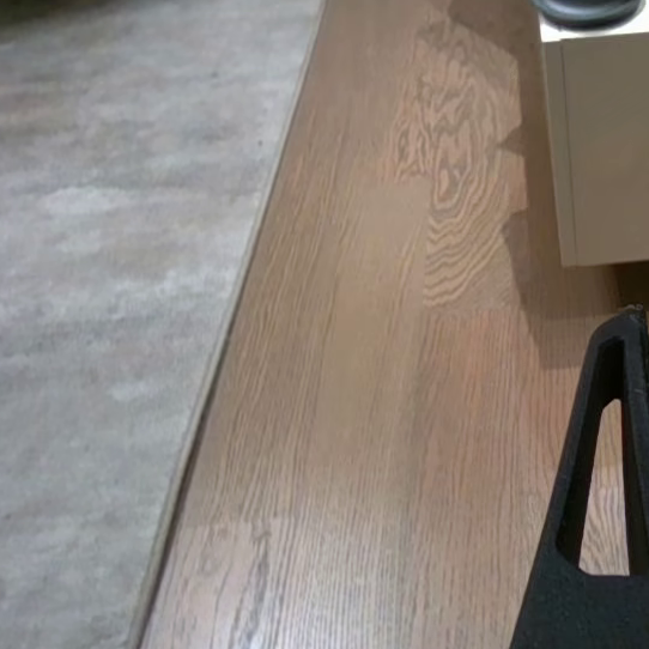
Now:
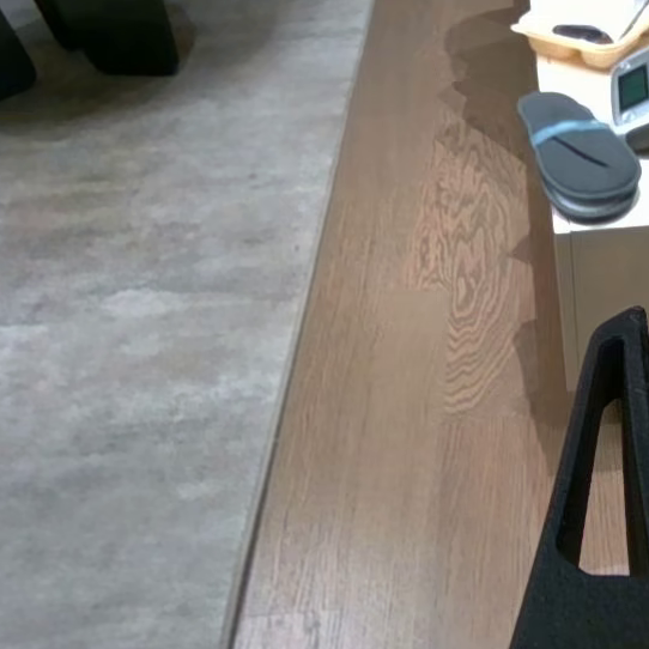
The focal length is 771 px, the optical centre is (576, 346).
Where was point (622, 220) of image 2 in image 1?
[623, 27]
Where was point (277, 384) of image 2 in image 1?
[231, 280]
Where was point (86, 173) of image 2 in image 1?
[32, 74]
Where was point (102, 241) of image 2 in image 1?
[44, 140]
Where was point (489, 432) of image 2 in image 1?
[473, 325]
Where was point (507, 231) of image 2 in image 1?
[496, 123]
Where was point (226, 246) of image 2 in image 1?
[182, 142]
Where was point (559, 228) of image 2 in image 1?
[548, 36]
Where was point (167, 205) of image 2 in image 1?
[118, 104]
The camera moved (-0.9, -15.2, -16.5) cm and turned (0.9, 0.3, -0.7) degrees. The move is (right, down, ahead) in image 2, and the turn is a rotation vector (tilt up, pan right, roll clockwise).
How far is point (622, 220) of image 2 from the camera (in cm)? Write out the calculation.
Same point in image 1: (623, 27)
Lens distortion: small
Corrected for the turn = (623, 27) rotated by (-0.9, -0.3, 0.7) degrees = (622, 42)
Shift in y = 42 − 220 = -178 px
Pixels from centre = 42 − 346 = -304 px
Depth = (focal length × move down − pixels from centre × move ahead) / shift = (771 × (-15.2) − (-304) × (-16.5)) / (-178) = (-11719.2 − 5016) / (-178) = -16735.2 / (-178) = 94.0 cm
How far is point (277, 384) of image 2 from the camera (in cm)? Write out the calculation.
Same point in image 1: (231, 280)
Lens distortion: small
Corrected for the turn = (231, 280) rotated by (-0.9, -0.3, 0.7) degrees = (227, 288)
Shift in y = 288 − 384 = -96 px
Pixels from centre = 288 − 346 = -58 px
Depth = (focal length × move down − pixels from centre × move ahead) / shift = (771 × (-15.2) − (-58) × (-16.5)) / (-96) = (-11719.2 − 957) / (-96) = -12676.2 / (-96) = 132.0 cm
